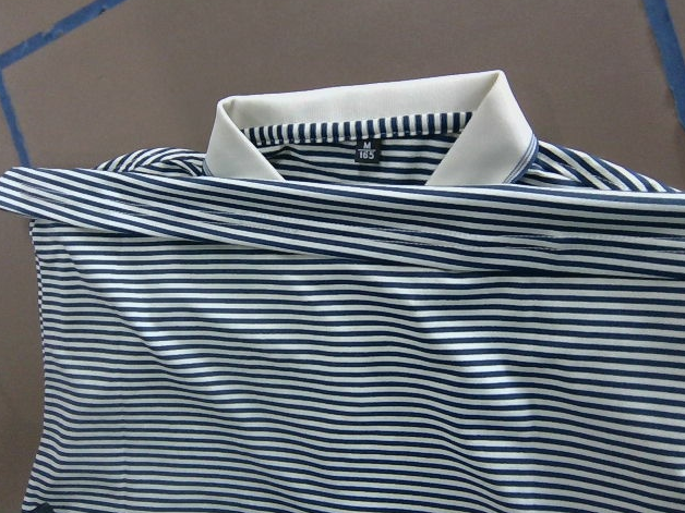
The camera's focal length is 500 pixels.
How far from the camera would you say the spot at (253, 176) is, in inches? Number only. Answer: 11.3
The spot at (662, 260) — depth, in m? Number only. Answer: 0.239
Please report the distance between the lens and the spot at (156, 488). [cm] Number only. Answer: 33.8
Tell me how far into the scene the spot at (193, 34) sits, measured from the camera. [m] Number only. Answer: 0.310
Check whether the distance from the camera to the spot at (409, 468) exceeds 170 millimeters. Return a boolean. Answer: true
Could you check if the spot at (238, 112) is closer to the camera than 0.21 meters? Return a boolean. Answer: false
